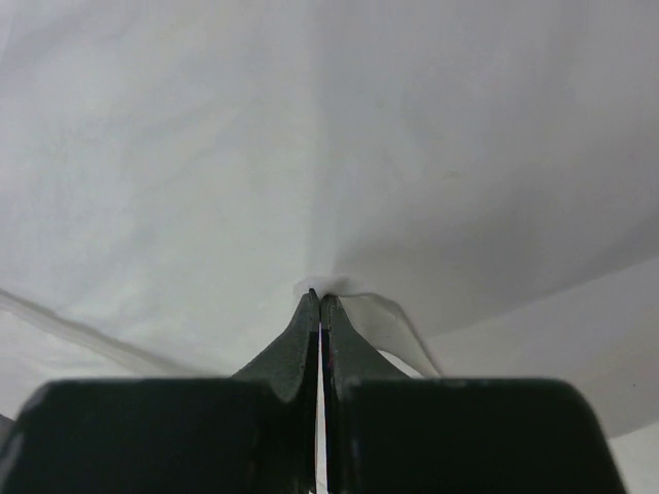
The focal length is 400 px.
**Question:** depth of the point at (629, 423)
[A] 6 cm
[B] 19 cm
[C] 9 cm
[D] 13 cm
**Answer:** D

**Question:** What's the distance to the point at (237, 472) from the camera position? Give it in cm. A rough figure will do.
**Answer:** 3 cm

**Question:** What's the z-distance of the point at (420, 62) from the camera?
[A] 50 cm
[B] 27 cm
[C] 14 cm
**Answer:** C

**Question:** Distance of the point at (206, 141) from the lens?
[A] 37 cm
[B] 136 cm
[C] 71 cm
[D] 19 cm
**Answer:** D

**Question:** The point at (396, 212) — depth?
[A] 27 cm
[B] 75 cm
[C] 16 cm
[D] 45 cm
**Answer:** C

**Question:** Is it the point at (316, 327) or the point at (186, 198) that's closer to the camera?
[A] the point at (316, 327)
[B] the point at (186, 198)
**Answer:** A

